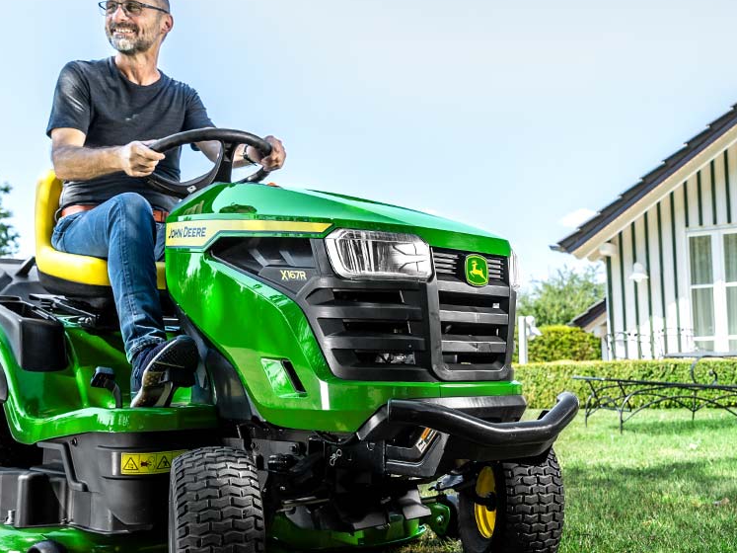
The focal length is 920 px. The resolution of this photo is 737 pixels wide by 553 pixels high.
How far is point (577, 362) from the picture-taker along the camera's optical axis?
45.0ft

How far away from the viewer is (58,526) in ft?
10.6

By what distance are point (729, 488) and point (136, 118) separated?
3.61 meters

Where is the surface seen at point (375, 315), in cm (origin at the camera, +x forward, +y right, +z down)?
(262, 2, 11)

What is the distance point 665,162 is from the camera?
1386 cm

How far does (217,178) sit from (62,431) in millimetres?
1015

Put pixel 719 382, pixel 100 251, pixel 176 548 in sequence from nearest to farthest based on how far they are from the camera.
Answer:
1. pixel 176 548
2. pixel 100 251
3. pixel 719 382

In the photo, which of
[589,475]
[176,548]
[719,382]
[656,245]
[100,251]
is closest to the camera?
[176,548]

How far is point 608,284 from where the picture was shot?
14908 mm

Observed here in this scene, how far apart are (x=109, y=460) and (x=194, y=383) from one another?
1.16 feet

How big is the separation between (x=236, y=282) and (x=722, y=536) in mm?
2321

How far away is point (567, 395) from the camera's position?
3019mm

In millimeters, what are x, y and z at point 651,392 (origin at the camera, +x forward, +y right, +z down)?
(11171, 3538, 1451)

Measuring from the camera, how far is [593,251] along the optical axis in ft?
48.4

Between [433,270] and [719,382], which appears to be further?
[719,382]

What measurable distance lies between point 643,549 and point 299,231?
1.93 meters

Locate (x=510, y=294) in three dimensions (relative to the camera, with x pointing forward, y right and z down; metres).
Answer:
(2.97, 0.47, 0.06)

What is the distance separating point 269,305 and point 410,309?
40 cm

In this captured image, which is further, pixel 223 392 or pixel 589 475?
pixel 589 475

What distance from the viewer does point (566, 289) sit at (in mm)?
47572

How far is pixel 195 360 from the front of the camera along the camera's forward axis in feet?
9.44

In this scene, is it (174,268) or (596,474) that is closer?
(174,268)

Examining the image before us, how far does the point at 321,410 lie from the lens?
8.45ft
